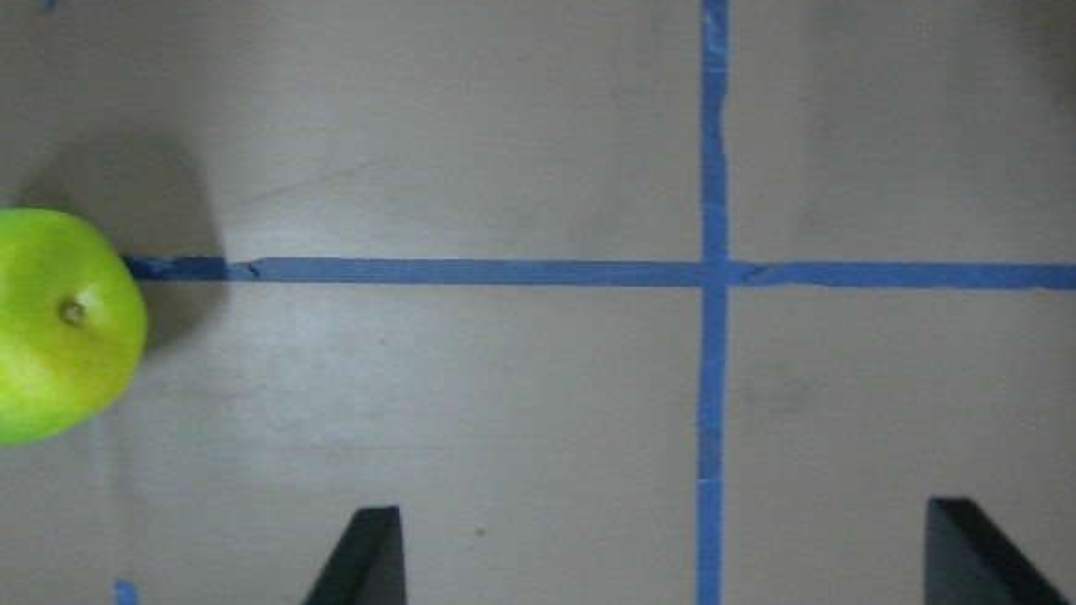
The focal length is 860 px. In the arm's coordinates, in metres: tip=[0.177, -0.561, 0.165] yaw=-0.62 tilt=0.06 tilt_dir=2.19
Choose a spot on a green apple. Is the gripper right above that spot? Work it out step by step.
Green apple: pixel (71, 304)
Spot straight below the gripper: (655, 323)
Error right in the image ≈ -0.191 m
Error up in the image ≈ 0.022 m
Image right, in the arm's axes = (cos(yaw), sin(yaw)) = (cos(-0.62), sin(-0.62)) = (0.814, -0.581)
Image up, in the arm's axes = (-sin(yaw), cos(yaw)) = (0.581, 0.814)
Move = error right * image right + error up * image up = -0.191 * (0.814, -0.581) + 0.022 * (0.581, 0.814) = (-0.143, 0.129) m
Target = tip + move = (0.177, -0.561) + (-0.143, 0.129) = (0.034, -0.432) m
Length of the move = sqrt((-0.143)^2 + 0.129^2) = 0.193 m
Lined up (within 0.02 m)? 0.193 >= 0.02, so no
